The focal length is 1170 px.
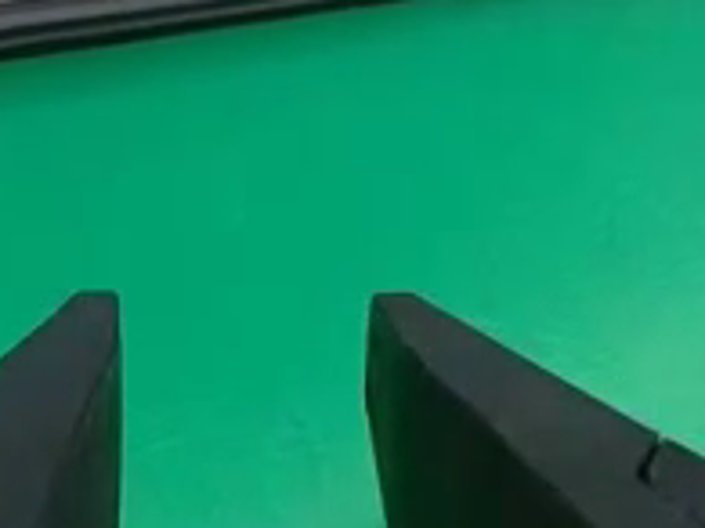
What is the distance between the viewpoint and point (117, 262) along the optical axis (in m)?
0.392

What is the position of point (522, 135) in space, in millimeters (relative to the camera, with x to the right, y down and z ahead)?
(73, -58, 537)

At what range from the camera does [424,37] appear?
0.551 metres

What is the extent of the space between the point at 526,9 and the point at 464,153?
13.0 centimetres

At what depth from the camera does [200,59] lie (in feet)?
1.555

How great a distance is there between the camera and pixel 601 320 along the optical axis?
0.484 metres

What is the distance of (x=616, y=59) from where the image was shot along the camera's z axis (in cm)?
61.1

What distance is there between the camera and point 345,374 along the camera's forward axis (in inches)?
16.07

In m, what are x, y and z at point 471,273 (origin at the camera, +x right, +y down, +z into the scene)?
(0.043, 0.002, 0.467)

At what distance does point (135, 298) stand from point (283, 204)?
8.2cm

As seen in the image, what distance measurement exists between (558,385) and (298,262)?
342 millimetres

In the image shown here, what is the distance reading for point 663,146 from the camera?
0.579 metres

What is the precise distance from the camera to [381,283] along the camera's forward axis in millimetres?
442

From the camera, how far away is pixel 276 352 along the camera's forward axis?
40.0 cm

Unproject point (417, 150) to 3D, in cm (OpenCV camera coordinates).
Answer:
(2.5, -4.8, 49.8)

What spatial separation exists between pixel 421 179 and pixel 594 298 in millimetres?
82

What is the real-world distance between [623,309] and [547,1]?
7.79 inches

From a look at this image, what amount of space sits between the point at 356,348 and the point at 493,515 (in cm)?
33.5
